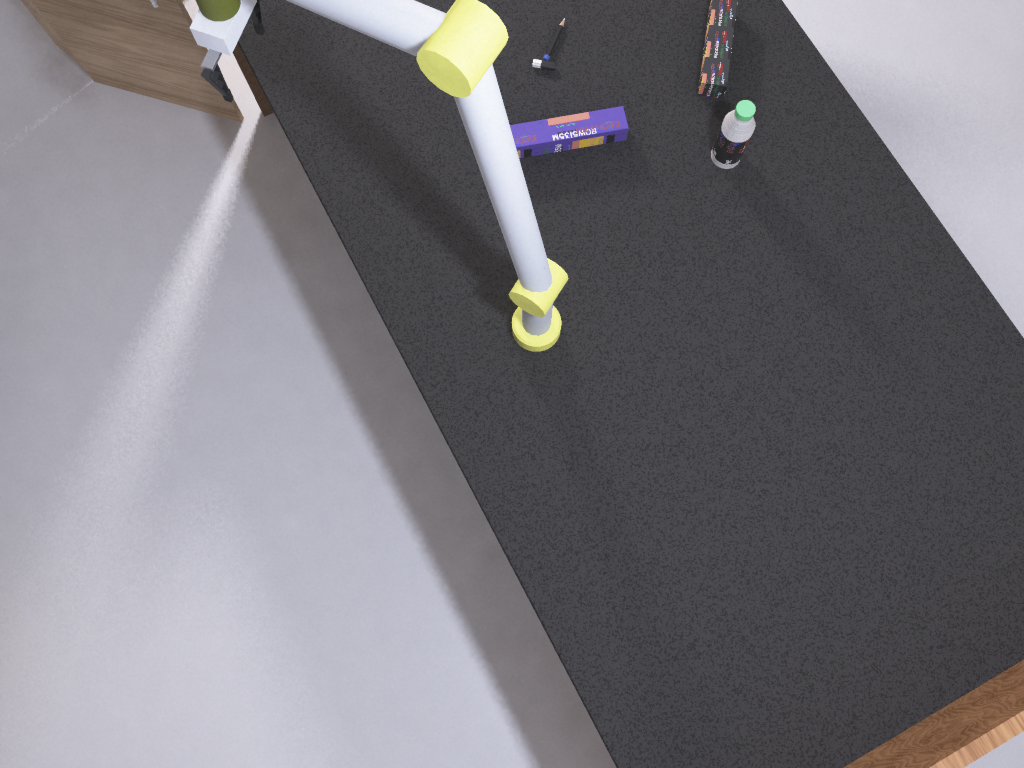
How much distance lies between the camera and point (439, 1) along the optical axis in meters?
1.655

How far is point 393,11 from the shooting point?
0.857 m

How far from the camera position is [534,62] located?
1607mm

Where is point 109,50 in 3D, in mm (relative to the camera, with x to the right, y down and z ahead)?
(-978, -810, 2239)

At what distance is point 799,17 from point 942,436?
148.5cm

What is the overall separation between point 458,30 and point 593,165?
2.505 feet

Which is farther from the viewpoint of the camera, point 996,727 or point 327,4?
point 996,727

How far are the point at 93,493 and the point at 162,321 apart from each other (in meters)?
0.439

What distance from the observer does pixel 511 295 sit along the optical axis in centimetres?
130.2

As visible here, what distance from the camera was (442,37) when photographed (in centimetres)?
82.8

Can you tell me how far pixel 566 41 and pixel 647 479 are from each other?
789 mm

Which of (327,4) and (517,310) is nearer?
(327,4)

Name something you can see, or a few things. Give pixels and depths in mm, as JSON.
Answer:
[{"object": "box", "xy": [570, 132], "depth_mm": 1540}]

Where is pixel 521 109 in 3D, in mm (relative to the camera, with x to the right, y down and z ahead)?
(16, -475, 1596)

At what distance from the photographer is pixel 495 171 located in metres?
1.004

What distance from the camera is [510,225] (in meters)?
1.110

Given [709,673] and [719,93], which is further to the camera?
[719,93]

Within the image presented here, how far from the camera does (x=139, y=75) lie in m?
2.319
